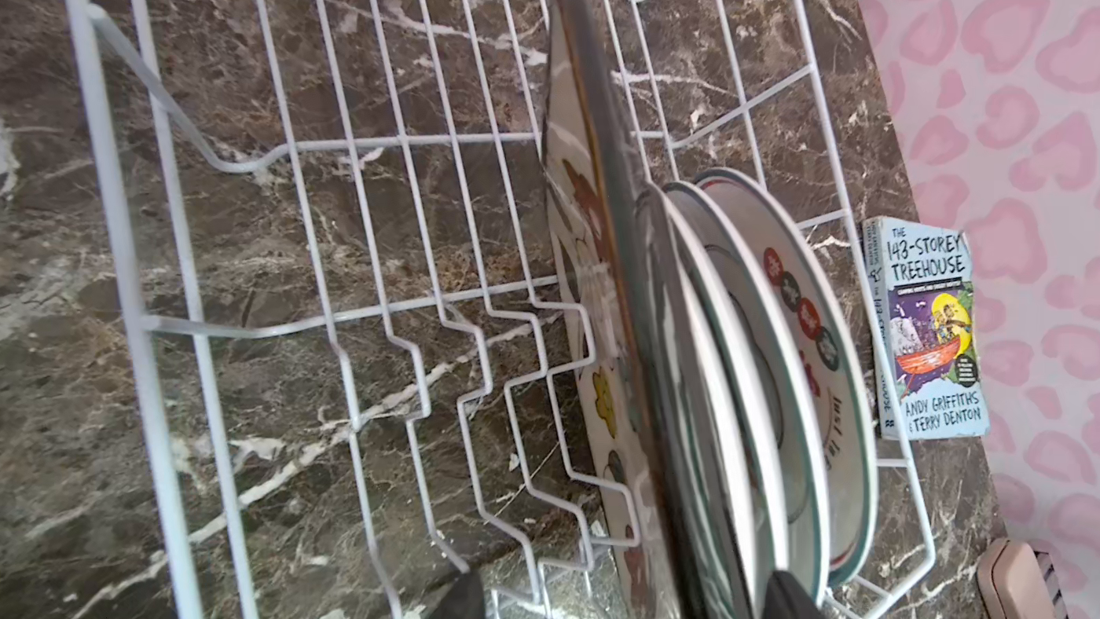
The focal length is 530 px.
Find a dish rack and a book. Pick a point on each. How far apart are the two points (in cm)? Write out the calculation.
Dish rack: at (513, 298), depth ~ 31.7 cm
Book: at (917, 255), depth ~ 52.4 cm
Gap in the image plane ~ 36.0 cm
Depth gap = 52.4 - 31.7 = 20.7 cm
Straight-line distance = sqrt(gap in the image plane**2 + depth gap**2) = sqrt(36.0**2 + 20.7**2) = 41.5 cm
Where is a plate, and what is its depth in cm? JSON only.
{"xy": [764, 226], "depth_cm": 21.2}
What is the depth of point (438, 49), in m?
0.317
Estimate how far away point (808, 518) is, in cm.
17.0
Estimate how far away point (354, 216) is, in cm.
27.8
